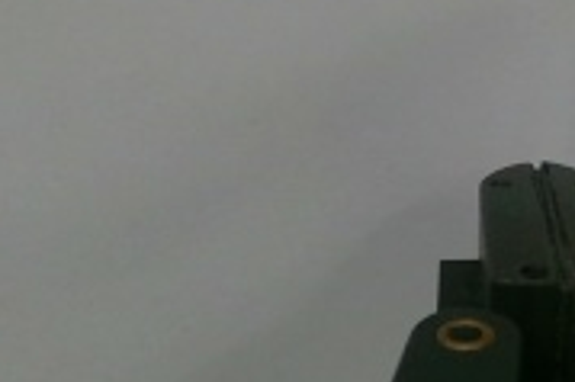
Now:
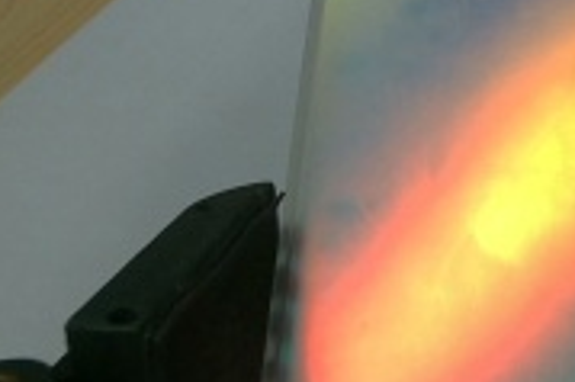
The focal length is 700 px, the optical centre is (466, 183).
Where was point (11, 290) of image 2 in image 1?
out of view
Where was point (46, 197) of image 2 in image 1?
out of view
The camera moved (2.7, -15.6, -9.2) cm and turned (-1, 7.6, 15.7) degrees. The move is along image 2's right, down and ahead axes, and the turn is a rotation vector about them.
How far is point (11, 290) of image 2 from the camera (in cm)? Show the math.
In image 1: out of view, so can't triangulate
Estimated depth ~ 28.6 cm
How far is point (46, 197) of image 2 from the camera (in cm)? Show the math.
In image 1: out of view, so can't triangulate
Estimated depth ~ 30.5 cm
